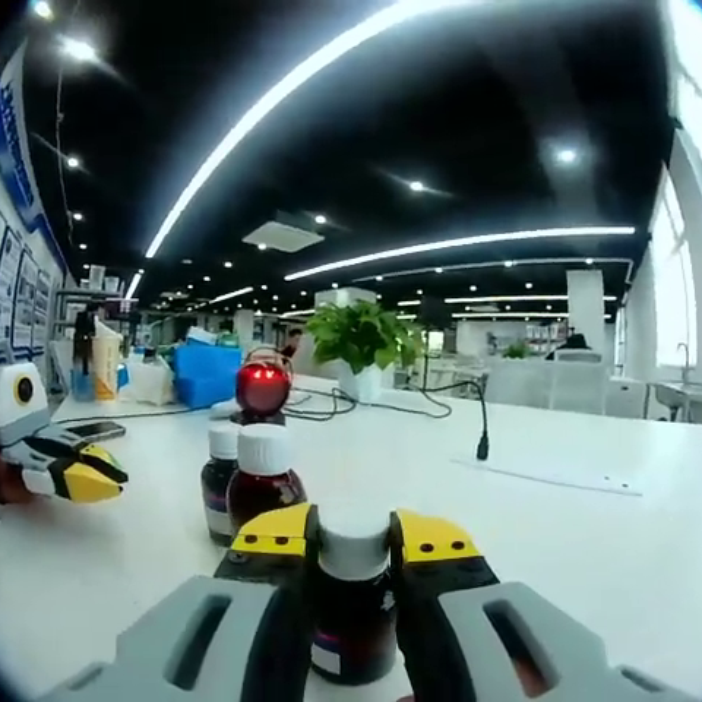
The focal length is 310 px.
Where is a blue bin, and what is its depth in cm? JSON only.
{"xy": [205, 369], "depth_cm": 66.2}
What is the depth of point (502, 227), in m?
3.527
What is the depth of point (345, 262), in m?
4.858
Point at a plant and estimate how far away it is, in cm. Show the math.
Location: (364, 335)
Edge pixels: (361, 301), (367, 365)
Size in the image = √((367 - 361)² + (365 - 301)²) = 64 px
Physical size ≈ 18.7 cm
Depth = focal length · physical size / size in the image = 310 · 18.7 / 64 = 90.6 cm
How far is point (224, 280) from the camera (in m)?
5.261
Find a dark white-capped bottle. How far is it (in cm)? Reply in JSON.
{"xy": [347, 574], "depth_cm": 9.2}
